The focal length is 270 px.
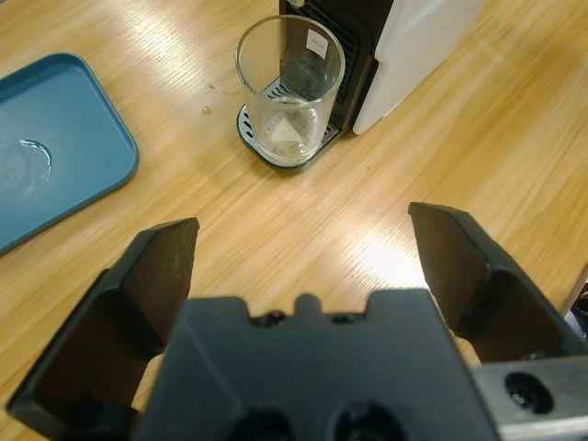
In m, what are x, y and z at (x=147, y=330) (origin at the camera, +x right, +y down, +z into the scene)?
(-0.046, 0.028, 0.083)

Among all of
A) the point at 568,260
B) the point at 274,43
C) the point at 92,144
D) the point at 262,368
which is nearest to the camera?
the point at 262,368

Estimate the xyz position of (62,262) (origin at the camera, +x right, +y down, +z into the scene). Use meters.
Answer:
(-0.212, 0.021, 0.241)

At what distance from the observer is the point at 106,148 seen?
0.265 meters

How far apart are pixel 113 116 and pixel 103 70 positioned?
2.50 inches

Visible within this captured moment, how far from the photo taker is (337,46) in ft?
0.594

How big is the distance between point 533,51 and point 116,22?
0.517 meters

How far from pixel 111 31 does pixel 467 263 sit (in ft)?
1.356

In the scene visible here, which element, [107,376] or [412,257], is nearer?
[107,376]

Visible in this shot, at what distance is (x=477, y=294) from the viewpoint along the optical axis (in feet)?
0.253

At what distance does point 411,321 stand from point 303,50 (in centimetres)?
22.3

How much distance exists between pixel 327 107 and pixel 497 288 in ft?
0.534

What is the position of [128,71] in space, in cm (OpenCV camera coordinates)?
(-18.4, -17.8, 28.8)

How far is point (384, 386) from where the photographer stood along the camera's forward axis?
0.141ft

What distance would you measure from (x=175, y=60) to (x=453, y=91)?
319mm

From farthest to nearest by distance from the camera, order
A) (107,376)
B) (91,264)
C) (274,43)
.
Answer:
1. (91,264)
2. (274,43)
3. (107,376)

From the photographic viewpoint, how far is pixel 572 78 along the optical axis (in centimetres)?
34.3

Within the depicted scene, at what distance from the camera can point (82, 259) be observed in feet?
0.798

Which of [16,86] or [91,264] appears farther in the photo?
[16,86]

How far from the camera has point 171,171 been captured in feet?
0.881

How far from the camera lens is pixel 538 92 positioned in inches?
13.06

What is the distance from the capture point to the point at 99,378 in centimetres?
6.8

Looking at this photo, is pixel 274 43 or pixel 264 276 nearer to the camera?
pixel 274 43
